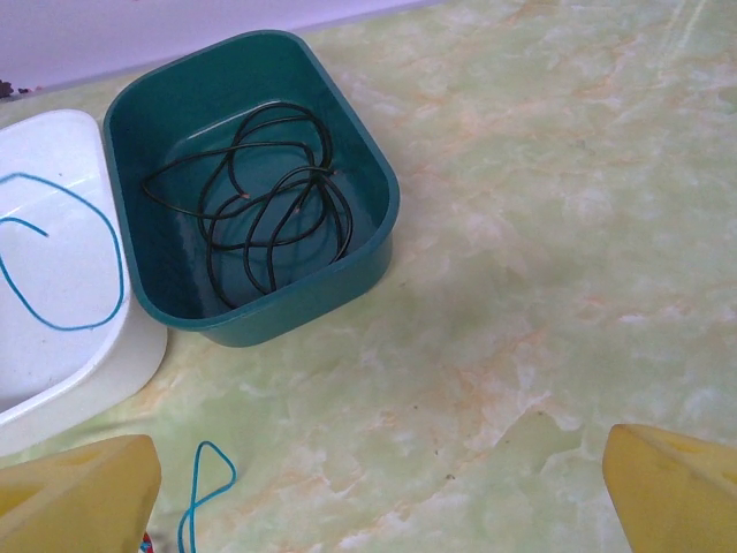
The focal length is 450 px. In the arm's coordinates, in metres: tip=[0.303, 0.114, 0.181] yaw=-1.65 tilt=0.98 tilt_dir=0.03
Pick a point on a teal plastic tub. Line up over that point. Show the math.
Teal plastic tub: pixel (185, 108)
Spot straight below the gripper: (432, 506)
Offset right in the picture ≈ -0.180 m
Offset up in the picture ≈ 0.302 m
Picture right, in the arm's axes = (cos(yaw), sin(yaw)) = (cos(-1.65), sin(-1.65)) = (-0.079, -0.997)
Picture up, in the arm's axes = (-sin(yaw), cos(yaw)) = (0.997, -0.079)
Move = offset right * picture right + offset up * picture up = -0.180 * (-0.079, -0.997) + 0.302 * (0.997, -0.079) = (0.315, 0.156) m
Target = tip + move = (0.303, 0.114) + (0.315, 0.156) = (0.618, 0.270) m
Length of the move = sqrt(0.315^2 + 0.156^2) = 0.352 m
Lined up before moving (within 0.02 m)? 0.352 >= 0.02, so no
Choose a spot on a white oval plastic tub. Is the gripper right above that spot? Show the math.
White oval plastic tub: pixel (81, 345)
Spot straight below the gripper: (432, 506)
Offset right in the picture ≈ -0.238 m
Offset up in the picture ≈ 0.105 m
Picture right, in the arm's axes = (cos(yaw), sin(yaw)) = (cos(-1.65), sin(-1.65)) = (-0.079, -0.997)
Picture up, in the arm's axes = (-sin(yaw), cos(yaw)) = (0.997, -0.079)
Move = offset right * picture right + offset up * picture up = -0.238 * (-0.079, -0.997) + 0.105 * (0.997, -0.079) = (0.123, 0.229) m
Target = tip + move = (0.303, 0.114) + (0.123, 0.229) = (0.426, 0.343) m
Length of the move = sqrt(0.123^2 + 0.229^2) = 0.260 m
Lined up (within 0.02 m)? 0.260 >= 0.02, so no
